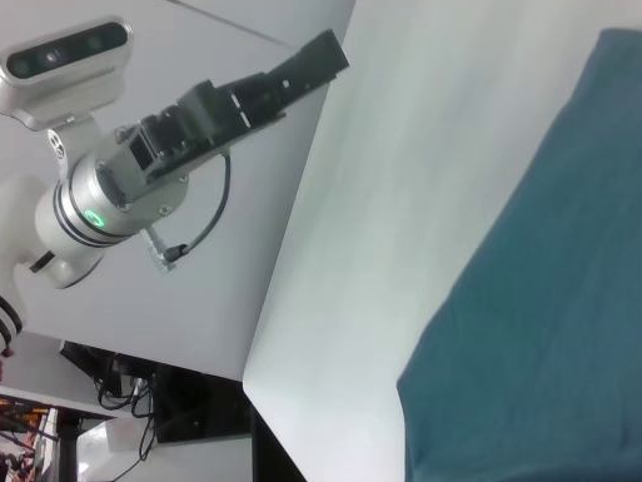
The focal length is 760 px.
So how far away from us is pixel (202, 478) in this picture? Reply in plain English.
Answer:
Roughly 1810 millimetres.
What's farther from the viewpoint: pixel (177, 84) or pixel (376, 113)? Reply in plain English.
Answer:
Pixel (177, 84), I'd say.
how far past pixel (555, 54) is pixel (419, 145), depth-wise
Reply in plain English.
Answer:
Around 140 millimetres deeper.
Depth estimate for pixel (486, 80), please. Reply in plain English.
Answer:
It's about 503 millimetres away.
How far does pixel (8, 327) lie from the point of view of this shot? Reply in plain English.
Answer:
It's about 553 millimetres away.
